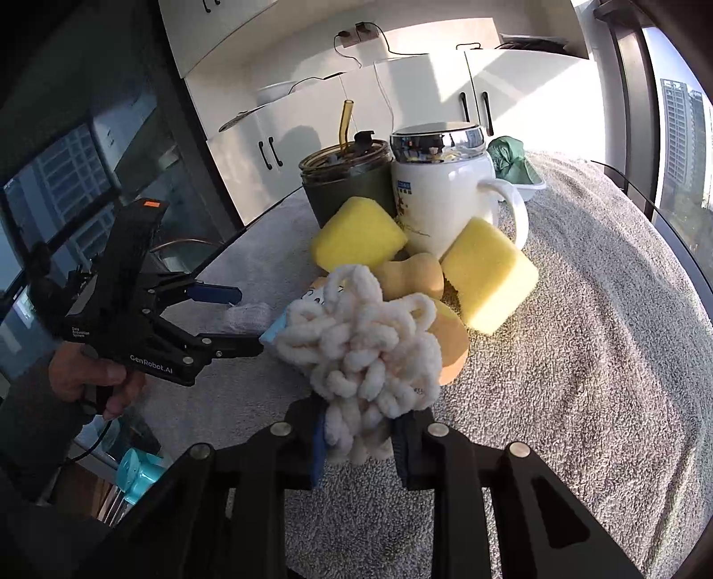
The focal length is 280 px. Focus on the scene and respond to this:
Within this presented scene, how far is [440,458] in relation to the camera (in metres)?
0.07

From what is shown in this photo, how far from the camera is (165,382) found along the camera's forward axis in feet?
0.72

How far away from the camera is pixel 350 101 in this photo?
17.8 centimetres

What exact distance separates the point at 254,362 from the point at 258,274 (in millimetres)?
144

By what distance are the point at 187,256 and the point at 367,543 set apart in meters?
2.04

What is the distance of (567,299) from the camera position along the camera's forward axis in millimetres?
165

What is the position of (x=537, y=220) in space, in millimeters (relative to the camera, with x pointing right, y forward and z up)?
(206, 251, 102)

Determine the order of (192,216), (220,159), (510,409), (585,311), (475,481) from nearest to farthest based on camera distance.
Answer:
(475,481) → (510,409) → (585,311) → (220,159) → (192,216)

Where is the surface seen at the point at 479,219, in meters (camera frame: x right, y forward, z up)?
(0.088, 0.175, 0.065)

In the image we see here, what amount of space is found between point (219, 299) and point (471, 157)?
0.26 m

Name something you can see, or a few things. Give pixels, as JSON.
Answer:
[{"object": "grey towel", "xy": [602, 356]}]

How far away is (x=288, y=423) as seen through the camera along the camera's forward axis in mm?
81

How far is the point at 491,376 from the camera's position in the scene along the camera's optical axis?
0.15m

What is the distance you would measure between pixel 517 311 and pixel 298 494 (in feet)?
0.61

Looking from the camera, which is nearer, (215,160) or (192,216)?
(215,160)

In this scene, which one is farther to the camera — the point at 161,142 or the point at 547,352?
the point at 161,142

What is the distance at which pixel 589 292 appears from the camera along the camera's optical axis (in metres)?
0.16

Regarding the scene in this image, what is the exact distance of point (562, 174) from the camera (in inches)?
12.99
